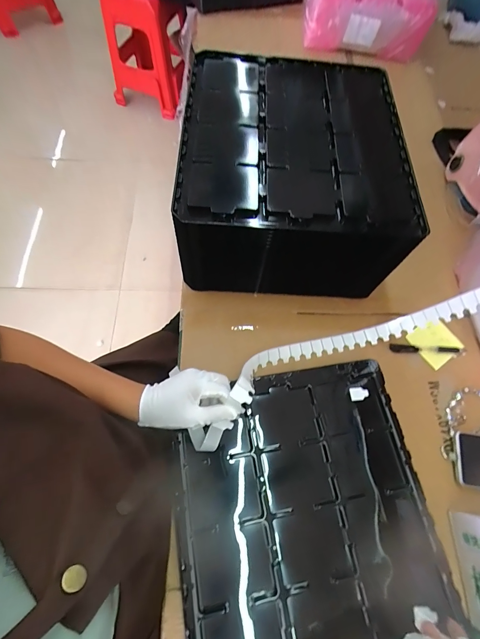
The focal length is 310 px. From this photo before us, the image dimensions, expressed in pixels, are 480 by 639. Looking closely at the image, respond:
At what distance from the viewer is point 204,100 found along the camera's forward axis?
1.785ft

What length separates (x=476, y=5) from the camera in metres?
0.93

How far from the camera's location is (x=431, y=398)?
0.52 meters

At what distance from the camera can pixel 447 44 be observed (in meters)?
0.91

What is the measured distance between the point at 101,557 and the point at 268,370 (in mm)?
335

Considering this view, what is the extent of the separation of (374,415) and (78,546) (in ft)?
1.35

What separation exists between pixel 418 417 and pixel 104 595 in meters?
0.48

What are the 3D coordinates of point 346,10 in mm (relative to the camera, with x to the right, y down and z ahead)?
(264, -769, 768)

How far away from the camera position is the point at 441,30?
0.92m

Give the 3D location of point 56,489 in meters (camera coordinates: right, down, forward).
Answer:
(-0.149, 0.138, 0.252)

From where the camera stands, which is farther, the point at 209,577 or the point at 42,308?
the point at 42,308

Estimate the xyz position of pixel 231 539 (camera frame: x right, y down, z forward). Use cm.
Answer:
(-1.1, 29.1, 40.9)

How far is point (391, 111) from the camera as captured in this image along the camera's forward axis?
517mm

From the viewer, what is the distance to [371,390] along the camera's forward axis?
19.32 inches

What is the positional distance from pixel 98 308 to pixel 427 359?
1.31 m

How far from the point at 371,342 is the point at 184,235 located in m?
0.36

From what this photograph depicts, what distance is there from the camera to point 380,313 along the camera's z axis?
58.1 cm

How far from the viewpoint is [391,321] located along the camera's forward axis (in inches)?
20.76

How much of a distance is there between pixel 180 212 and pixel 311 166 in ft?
0.67

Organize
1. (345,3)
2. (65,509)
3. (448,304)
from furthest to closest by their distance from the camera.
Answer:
(345,3) → (448,304) → (65,509)

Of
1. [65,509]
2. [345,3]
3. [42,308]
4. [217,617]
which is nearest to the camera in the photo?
[65,509]

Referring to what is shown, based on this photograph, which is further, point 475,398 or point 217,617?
point 475,398

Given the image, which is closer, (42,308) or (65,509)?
(65,509)
